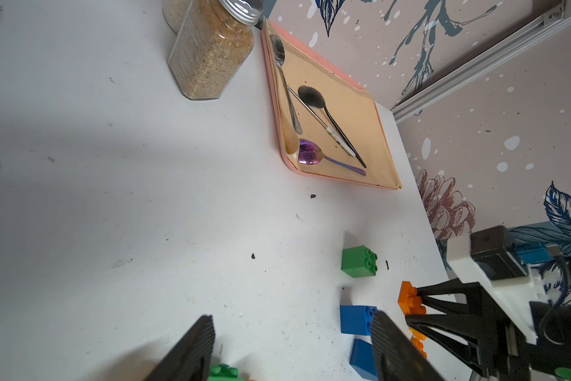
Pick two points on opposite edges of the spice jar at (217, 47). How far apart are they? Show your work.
Physical size ≈ 6.9 cm
Edges: (177, 35), (247, 56)
Apparent size = √((247 - 177)² + (56 - 35)²) = 73 px
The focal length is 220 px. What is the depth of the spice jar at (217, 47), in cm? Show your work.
Depth = focal length × physical size / apparent size = 220 × 6.9 / 73 = 20.8 cm
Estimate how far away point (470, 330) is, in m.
0.203
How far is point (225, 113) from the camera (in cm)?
28.1
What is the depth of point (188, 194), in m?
0.220
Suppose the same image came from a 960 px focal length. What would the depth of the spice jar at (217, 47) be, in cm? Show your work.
Depth = focal length × physical size / apparent size = 960 × 6.9 / 73 = 90.7 cm
